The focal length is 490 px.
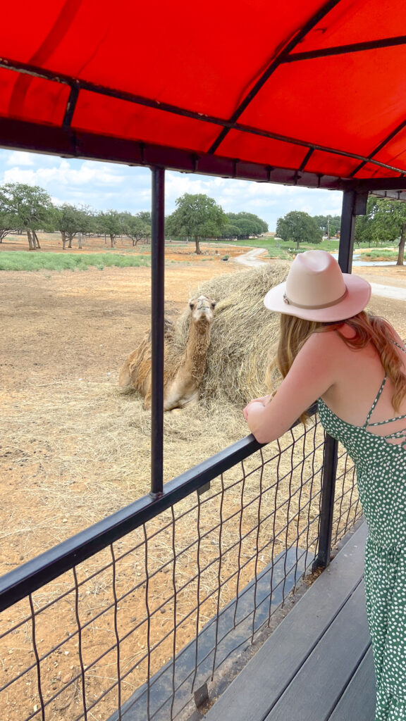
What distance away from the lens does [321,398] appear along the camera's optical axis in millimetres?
1401

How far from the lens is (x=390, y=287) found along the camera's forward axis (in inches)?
810

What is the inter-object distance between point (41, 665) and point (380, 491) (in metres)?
2.29

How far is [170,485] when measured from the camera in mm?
1443

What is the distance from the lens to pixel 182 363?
6867mm

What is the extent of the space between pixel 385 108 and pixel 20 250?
44562mm

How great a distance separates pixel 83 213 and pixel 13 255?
39.3 ft

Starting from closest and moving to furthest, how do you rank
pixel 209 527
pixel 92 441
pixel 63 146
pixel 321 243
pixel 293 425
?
1. pixel 63 146
2. pixel 293 425
3. pixel 209 527
4. pixel 92 441
5. pixel 321 243

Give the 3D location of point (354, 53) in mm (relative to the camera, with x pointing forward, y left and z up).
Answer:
(1147, -356, 723)

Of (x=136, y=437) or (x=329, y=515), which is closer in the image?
(x=329, y=515)

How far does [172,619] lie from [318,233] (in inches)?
1194

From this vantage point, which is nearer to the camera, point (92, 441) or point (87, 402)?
point (92, 441)

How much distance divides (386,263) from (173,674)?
3760 centimetres

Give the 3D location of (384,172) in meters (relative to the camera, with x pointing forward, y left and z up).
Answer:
(2.11, -0.79, 0.81)

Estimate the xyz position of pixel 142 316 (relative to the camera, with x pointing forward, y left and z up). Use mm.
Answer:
(14984, 1855, 1356)

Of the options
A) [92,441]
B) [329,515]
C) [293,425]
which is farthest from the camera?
[92,441]

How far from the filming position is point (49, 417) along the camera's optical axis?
21.6 ft

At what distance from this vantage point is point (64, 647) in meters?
2.77

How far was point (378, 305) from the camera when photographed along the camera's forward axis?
15562 millimetres

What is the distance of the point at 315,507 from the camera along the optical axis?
4.34m

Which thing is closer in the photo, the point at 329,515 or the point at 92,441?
the point at 329,515

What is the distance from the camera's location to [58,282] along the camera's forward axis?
22.9 meters

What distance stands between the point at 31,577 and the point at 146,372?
19.6ft
